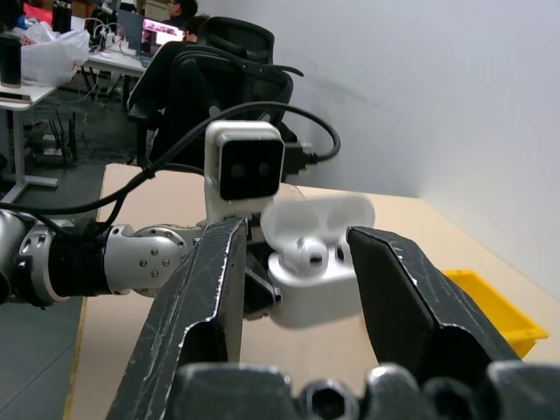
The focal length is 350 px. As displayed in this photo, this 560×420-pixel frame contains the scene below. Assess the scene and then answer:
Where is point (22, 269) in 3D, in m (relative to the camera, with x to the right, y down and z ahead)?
(-0.182, 0.044, 0.245)

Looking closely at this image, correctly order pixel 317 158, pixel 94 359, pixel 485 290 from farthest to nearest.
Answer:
pixel 485 290
pixel 94 359
pixel 317 158

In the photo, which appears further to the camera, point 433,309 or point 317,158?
point 317,158

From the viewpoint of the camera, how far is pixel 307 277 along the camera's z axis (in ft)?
0.530

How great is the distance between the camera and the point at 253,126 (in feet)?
0.688

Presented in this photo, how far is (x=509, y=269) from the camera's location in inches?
26.56

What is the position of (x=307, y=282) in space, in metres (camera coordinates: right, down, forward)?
(0.015, 0.034, 0.160)

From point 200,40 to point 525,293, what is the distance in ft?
4.138

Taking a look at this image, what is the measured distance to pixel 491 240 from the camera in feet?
2.397

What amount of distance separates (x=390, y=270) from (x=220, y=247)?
37 mm

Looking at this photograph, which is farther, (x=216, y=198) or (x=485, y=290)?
(x=485, y=290)

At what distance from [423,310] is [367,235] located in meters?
0.028

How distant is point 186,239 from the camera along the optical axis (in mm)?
270

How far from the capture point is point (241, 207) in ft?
0.721

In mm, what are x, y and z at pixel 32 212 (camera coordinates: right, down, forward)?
(-187, 2, 262)

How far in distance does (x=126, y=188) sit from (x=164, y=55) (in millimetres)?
1214

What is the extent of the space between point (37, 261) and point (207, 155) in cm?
15.3

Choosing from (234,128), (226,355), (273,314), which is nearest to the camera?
(226,355)

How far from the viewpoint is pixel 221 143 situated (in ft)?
0.653

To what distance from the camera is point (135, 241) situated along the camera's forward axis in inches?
10.29

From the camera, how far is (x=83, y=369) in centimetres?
28.7

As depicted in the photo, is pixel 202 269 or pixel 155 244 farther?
pixel 155 244

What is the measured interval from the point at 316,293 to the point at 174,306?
0.108 m
